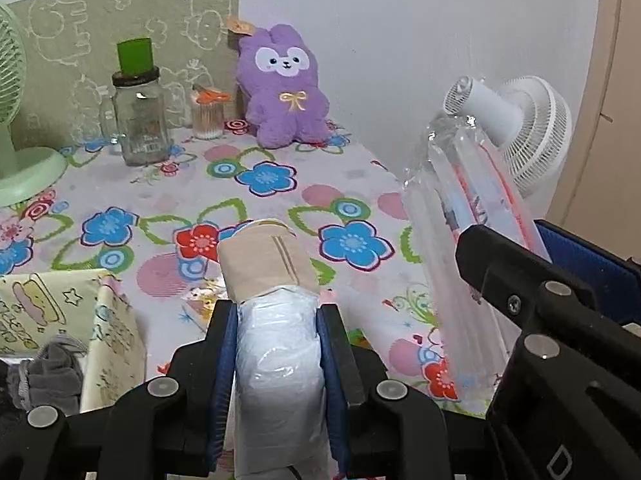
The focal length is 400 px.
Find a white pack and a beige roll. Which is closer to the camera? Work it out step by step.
White pack: pixel (278, 379), depth ≈ 9.5 cm
Beige roll: pixel (264, 266), depth ≈ 12.4 cm
Depths: 9.5 < 12.4
Answer: white pack
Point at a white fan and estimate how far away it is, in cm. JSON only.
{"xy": [519, 127], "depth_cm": 67.9}
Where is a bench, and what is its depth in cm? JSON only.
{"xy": [138, 211], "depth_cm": 47.8}
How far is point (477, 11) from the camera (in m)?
0.740
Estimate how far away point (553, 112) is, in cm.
60.2
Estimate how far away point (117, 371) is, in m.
0.212
